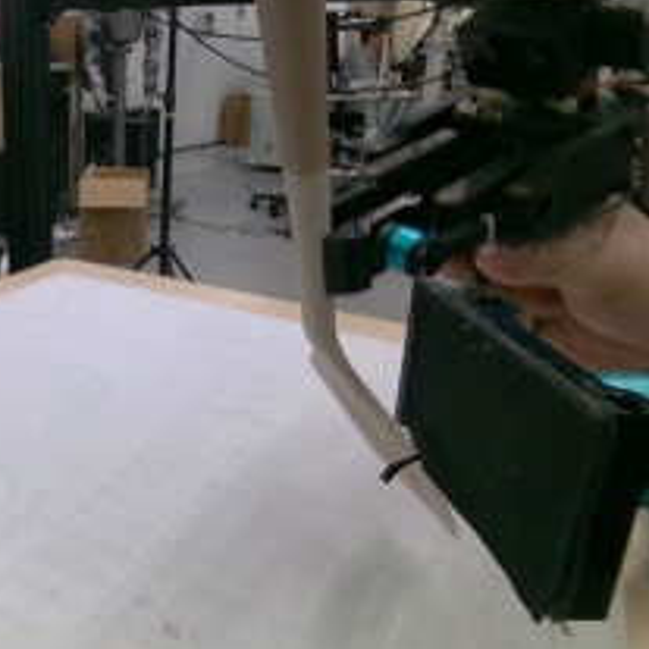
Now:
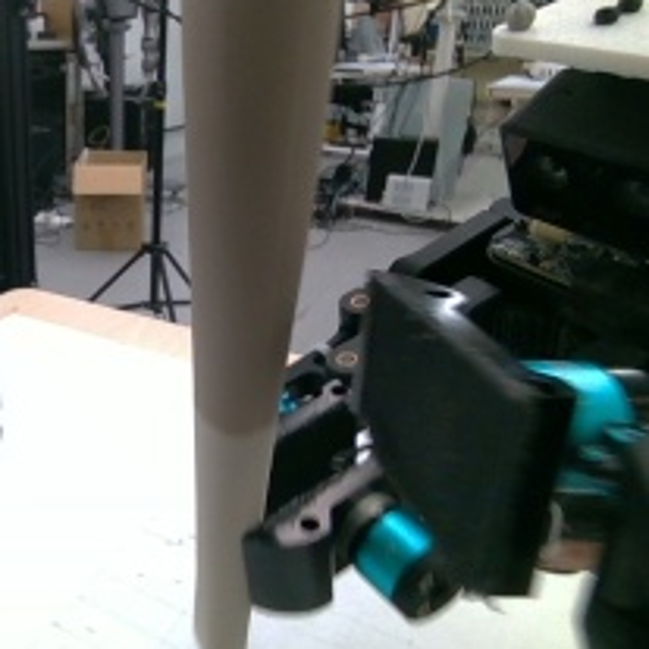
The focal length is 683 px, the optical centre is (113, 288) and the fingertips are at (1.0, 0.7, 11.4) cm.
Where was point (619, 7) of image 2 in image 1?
out of view
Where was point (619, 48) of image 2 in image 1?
out of view
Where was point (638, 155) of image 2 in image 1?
[529, 31]
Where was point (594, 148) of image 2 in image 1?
[506, 31]
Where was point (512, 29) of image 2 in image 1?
out of view
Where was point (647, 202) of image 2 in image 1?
[536, 61]
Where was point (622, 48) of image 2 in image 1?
out of view
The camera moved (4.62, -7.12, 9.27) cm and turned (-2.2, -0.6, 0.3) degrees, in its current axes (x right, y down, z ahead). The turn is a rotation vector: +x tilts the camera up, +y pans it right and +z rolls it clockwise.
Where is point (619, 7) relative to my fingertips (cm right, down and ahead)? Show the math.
In image 1: out of view, so can't triangulate
Depth by eye ≈ 13.6 cm
Right of the camera ≈ 10.2 cm
Down from the camera ≈ -5.7 cm
Offset = (right, down, depth) − fingertips = (10.2, -5.7, 13.6) − (1.0, 0.7, 11.4) = (9.2, -6.4, 2.2) cm
Is that point where the fingertips would close? no
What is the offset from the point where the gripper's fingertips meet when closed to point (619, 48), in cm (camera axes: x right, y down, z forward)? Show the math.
In image 1: out of view, so can't triangulate
Depth by eye ≈ 12.7 cm
Right of the camera = (x − centre x) × depth ÷ focal length = (619 − 113) × 12.7 ÷ 683 = 9.4 cm
Down from the camera = (y − centre y) × depth ÷ focal length = (48 − 288) × 12.7 ÷ 683 = -4.5 cm
Offset = (right, down, depth) − fingertips = (9.4, -4.5, 12.7) − (1.0, 0.7, 11.4) = (8.4, -5.2, 1.3) cm
Is that point where the fingertips would close? no
